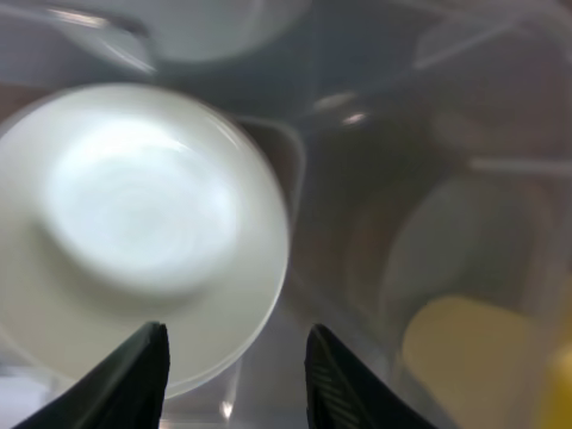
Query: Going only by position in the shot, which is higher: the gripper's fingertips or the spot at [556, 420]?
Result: the gripper's fingertips
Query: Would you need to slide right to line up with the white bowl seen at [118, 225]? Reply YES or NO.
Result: NO
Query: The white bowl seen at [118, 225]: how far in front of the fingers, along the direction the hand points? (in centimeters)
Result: 9.7
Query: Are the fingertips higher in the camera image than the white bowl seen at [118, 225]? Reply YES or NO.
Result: NO
